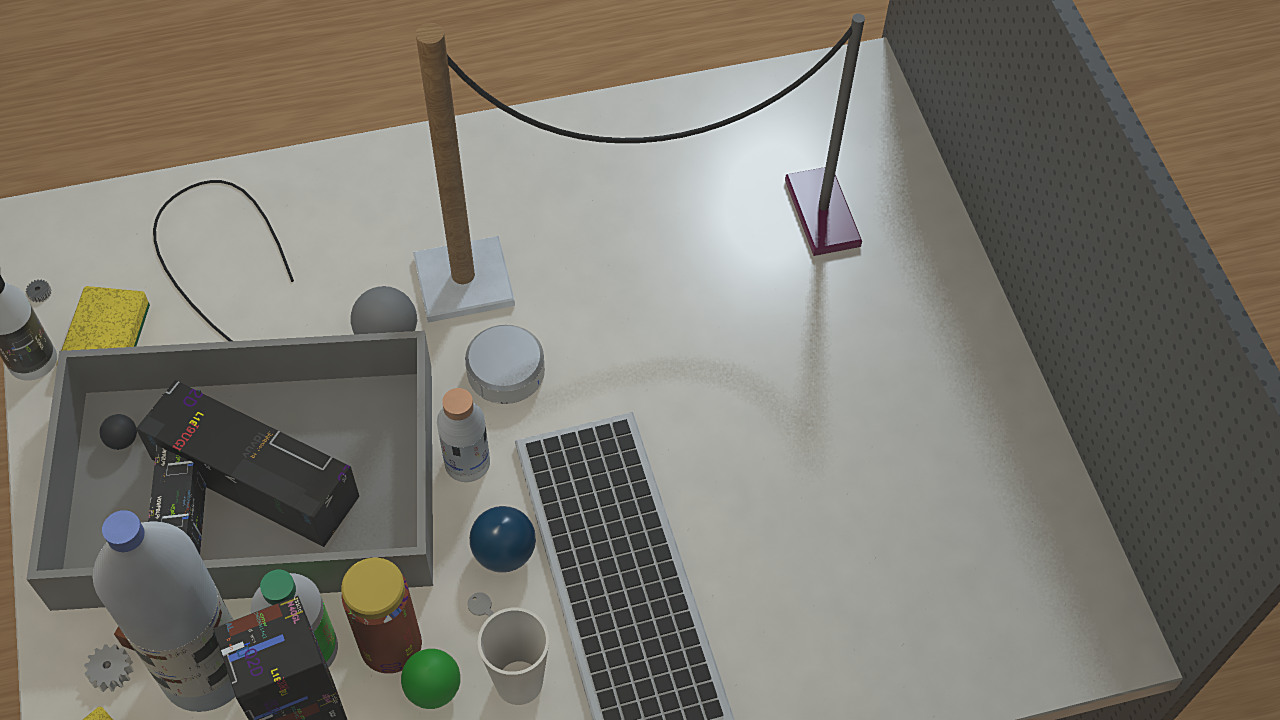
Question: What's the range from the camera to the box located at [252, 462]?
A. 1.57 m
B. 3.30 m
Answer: A

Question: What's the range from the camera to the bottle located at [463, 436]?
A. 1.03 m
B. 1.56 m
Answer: B

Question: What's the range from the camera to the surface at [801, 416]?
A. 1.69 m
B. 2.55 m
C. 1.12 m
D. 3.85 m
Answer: A

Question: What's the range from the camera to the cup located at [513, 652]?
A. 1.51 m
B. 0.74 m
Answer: A

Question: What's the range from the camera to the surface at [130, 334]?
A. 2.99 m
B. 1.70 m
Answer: B

